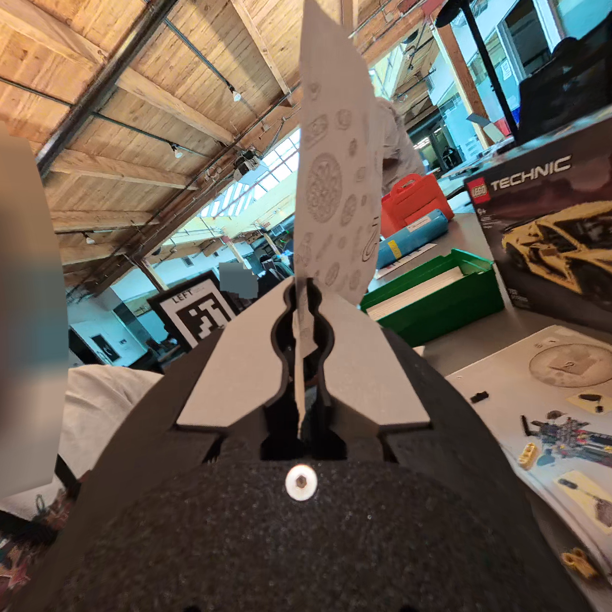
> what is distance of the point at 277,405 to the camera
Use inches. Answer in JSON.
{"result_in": 2.8}
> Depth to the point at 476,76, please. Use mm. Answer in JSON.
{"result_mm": 4794}
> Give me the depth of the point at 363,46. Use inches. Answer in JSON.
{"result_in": 164.9}
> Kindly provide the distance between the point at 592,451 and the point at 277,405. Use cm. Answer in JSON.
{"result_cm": 32.5}
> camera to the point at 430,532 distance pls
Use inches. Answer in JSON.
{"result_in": 1.7}
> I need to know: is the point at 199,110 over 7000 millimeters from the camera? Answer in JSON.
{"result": false}
